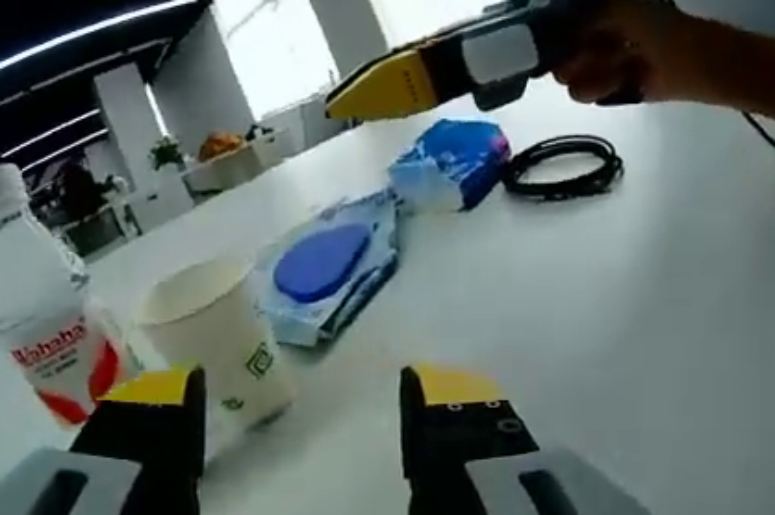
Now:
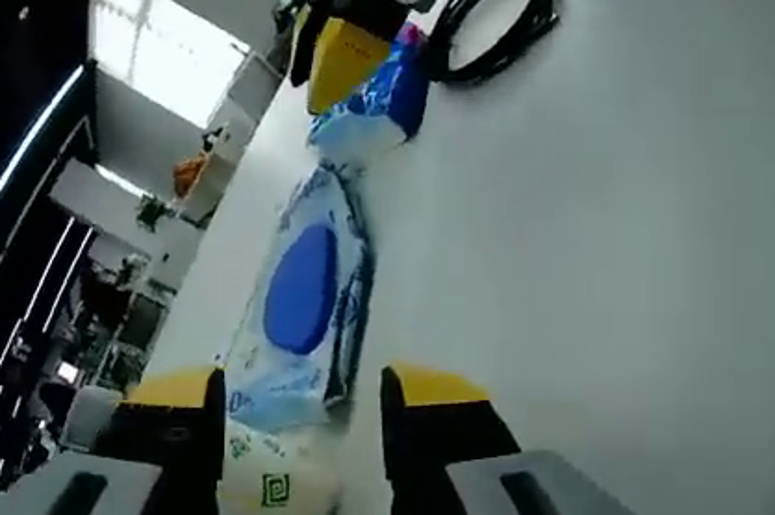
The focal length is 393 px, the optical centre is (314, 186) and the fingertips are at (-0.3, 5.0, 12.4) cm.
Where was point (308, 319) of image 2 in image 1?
[319, 281]
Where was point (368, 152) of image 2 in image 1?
[427, 203]
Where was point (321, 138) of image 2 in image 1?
[398, 171]
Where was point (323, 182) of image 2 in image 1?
[382, 201]
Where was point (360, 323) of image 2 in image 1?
[367, 297]
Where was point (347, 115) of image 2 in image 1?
[430, 166]
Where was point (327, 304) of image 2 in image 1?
[343, 277]
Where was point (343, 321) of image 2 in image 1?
[356, 290]
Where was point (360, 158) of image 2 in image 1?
[417, 204]
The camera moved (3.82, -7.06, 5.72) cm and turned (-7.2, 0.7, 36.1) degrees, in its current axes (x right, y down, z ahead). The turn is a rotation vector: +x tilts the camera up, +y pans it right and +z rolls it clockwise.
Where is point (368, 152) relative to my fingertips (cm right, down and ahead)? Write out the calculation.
Same point in image 1: (427, 203)
Lens distortion: small
Without the rotation = (427, 203) rotated by (7.2, -0.7, -36.1) degrees = (397, 88)
Shift in y = 88 - 152 = -64 px
Pixels from centre = 88 - 186 = -98 px
Depth = (focal length * move down - pixels from centre * move ahead) / shift = (393 * (-7.06) - (-98) * 5.72) / (-64) = (-2774.58 - (-560.56)) / (-64) = -2214.02 / (-64) = 34.6 cm
Right of the camera = (x - centre x) * depth / focal length = (368 - 314) * 34.6 / 393 = 4.8 cm
Down from the camera = (y - centre y) * depth / focal length = (152 - 186) * 34.6 / 393 = -3.0 cm
From the fingertips = (right, down, depth) - fingertips = (4.8, -3.0, 34.6) - (-0.3, 5.0, 12.4) = (5.1, -8.0, 22.2) cm
Would the fingertips close on that exact spot? no
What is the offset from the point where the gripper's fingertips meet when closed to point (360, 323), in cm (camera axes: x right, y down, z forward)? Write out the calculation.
Same point in image 1: (367, 297)
Lens distortion: small
Without the rotation = (367, 297) rotated by (7.2, -0.7, -36.1) degrees = (400, 199)
Shift in y = 199 - 323 = -124 px
Pixels from centre = 199 - 186 = 13 px
Depth = (focal length * move down - pixels from centre * move ahead) / shift = (393 * (-7.06) - 13 * 5.72) / (-124) = (-2774.58 - 74.36) / (-124) = -2848.94 / (-124) = 23.0 cm
Right of the camera: about 2.9 cm
Down from the camera: about 8.4 cm
From the fingertips = (right, down, depth) - fingertips = (2.9, 8.4, 23.0) - (-0.3, 5.0, 12.4) = (3.2, 3.4, 10.6) cm
Would the fingertips close on that exact spot? no
